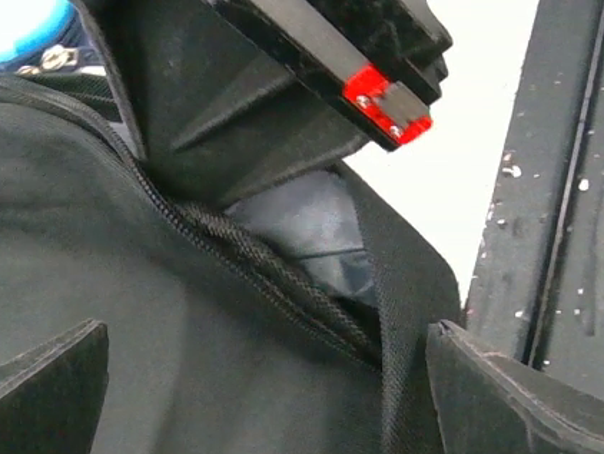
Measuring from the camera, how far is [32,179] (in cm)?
20.1

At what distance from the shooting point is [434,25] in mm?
99

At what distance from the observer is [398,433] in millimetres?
141

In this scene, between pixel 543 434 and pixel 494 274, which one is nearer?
pixel 543 434

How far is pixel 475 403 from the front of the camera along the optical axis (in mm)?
110

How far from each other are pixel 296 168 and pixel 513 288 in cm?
14.4

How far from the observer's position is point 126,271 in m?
0.205

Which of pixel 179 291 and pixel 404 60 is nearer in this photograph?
pixel 404 60

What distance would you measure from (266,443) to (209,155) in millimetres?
100

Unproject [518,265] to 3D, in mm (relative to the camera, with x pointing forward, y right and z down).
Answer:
(247, 95, 17)

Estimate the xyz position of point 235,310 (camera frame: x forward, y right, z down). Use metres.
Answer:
(0.198, -0.024, 0.030)

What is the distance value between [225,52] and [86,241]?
0.113m

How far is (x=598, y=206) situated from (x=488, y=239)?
5.1cm

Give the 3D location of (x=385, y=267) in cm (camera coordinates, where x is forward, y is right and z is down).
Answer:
(15.8, 2.3, 1.1)

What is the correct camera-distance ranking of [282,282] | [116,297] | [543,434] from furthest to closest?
[116,297], [282,282], [543,434]

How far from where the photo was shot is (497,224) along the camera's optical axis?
0.252 metres

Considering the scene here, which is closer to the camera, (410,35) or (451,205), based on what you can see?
(410,35)

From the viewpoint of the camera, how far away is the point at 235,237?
0.167m

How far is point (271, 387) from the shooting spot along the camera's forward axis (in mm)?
191

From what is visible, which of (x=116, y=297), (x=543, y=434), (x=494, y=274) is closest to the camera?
(x=543, y=434)

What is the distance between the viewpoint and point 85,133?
189 mm

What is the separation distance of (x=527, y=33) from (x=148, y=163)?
20.8 centimetres

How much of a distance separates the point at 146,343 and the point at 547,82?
216mm
